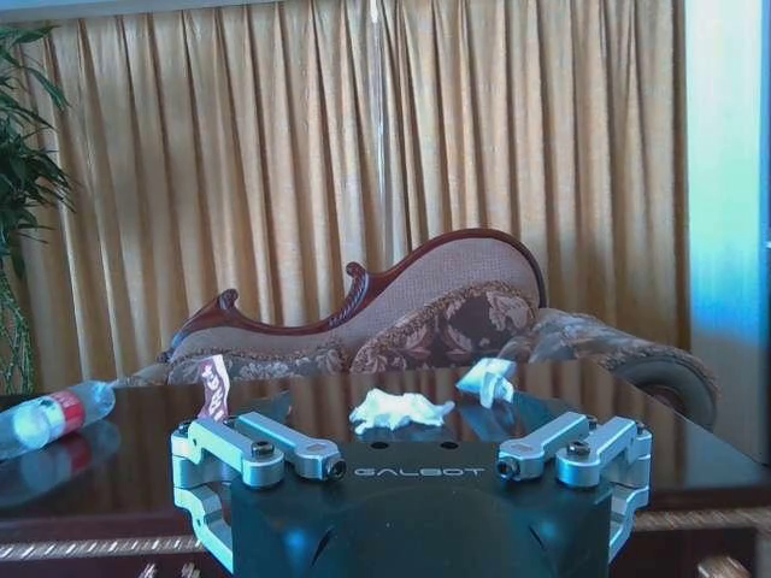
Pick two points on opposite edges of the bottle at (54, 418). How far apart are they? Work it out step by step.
Actual span ≈ 6.0 cm
Edges: (46, 395), (61, 436)
Apparent span = √((61 - 46)² + (436 - 395)²) = 44 px
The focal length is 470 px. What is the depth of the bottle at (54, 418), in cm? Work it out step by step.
Depth = focal length · actual span / apparent span = 470 · 6.0 / 44 = 64.1 cm
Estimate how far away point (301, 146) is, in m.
2.534
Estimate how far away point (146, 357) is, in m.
2.673
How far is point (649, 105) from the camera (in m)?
2.507
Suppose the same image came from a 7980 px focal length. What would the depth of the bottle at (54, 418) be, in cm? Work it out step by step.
Depth = focal length · actual span / apparent span = 7980 · 6.0 / 44 = 1088.2 cm
